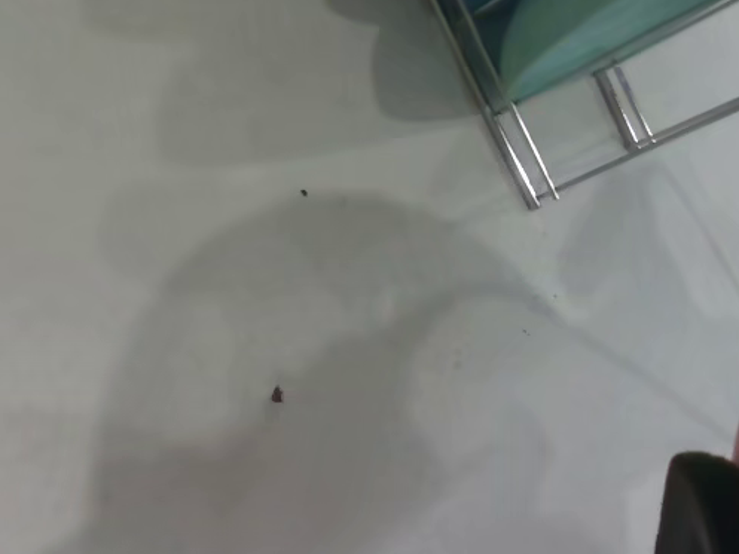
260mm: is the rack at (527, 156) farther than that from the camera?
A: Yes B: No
A

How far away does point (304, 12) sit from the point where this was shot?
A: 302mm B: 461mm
A

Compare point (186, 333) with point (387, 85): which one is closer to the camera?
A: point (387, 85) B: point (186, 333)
B

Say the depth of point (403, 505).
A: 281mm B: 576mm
A

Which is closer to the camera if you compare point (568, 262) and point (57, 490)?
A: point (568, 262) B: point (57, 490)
B

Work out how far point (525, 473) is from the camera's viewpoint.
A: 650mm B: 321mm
B

